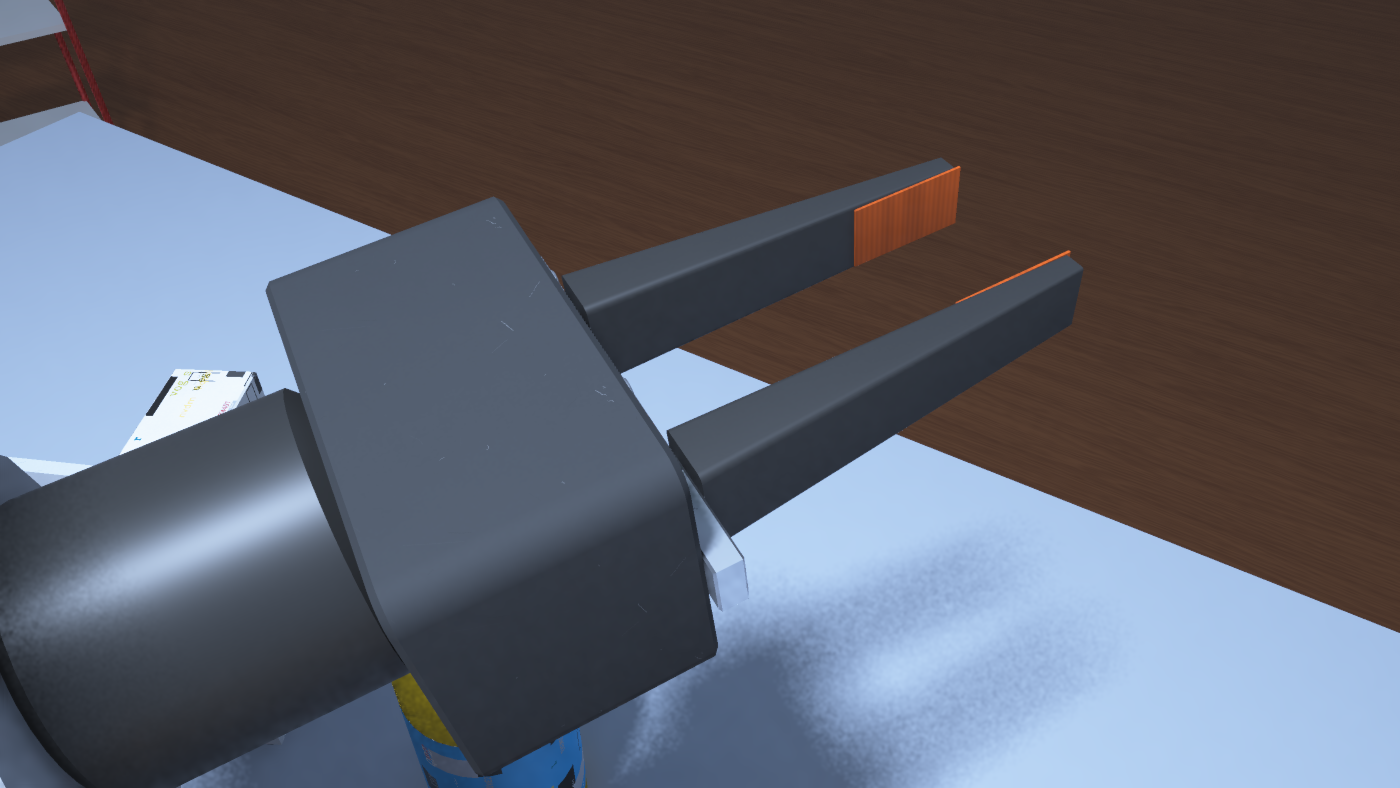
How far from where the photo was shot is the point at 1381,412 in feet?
5.202

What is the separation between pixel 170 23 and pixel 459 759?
9.259 feet

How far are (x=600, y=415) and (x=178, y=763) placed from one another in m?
0.088

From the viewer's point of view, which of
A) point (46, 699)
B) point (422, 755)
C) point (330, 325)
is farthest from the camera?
point (422, 755)

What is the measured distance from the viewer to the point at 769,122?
227.4cm

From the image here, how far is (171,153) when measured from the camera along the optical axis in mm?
925

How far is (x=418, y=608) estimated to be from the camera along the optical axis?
0.476ft

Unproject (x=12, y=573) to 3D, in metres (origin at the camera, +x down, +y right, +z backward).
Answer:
(0.027, -0.104, -0.155)

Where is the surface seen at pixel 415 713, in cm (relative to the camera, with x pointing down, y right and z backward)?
(11.7, -10.4, -37.7)

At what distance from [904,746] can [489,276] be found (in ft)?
1.286

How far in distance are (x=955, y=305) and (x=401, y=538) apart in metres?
0.113

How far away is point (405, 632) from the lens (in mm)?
145

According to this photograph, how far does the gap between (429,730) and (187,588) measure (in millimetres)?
244

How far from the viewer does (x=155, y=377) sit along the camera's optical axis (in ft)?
2.293

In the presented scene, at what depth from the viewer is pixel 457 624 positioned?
149 mm

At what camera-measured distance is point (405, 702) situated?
1.237 feet

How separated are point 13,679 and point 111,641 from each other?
14mm

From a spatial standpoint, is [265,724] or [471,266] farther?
[471,266]

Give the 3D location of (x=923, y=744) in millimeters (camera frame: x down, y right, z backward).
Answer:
(171, 109, -502)

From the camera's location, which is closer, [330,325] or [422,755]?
[330,325]

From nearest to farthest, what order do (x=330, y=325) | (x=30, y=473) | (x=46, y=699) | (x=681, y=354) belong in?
(x=46, y=699) → (x=330, y=325) → (x=30, y=473) → (x=681, y=354)

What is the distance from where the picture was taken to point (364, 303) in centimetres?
18.8

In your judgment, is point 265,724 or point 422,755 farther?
point 422,755
